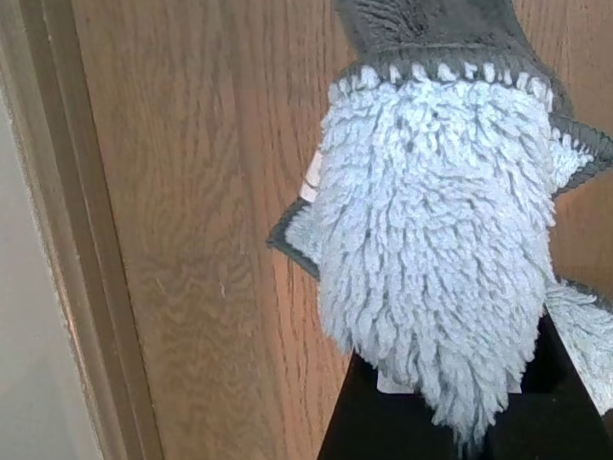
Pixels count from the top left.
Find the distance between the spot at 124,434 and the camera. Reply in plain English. Approximately 55.4 cm.
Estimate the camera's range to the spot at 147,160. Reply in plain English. That's 47.5 cm.
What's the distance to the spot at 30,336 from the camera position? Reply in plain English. Looks like 44.7 cm.
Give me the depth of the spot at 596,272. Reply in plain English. Approximately 45.8 cm.
